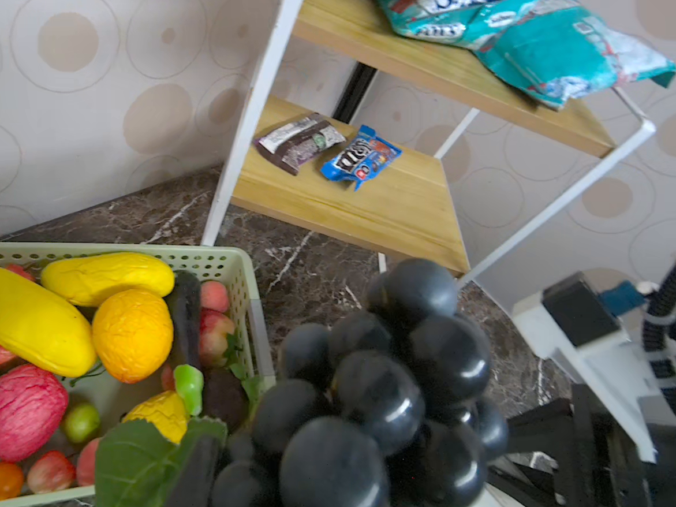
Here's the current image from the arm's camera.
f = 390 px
Looking at the point at (x=245, y=392) and the point at (x=182, y=78), what sits nearer the lens is the point at (x=245, y=392).
Looking at the point at (x=257, y=84) and the point at (x=514, y=360), what sits nearer the lens is the point at (x=257, y=84).
The point at (x=99, y=366) is at a depth of 36.9 cm.
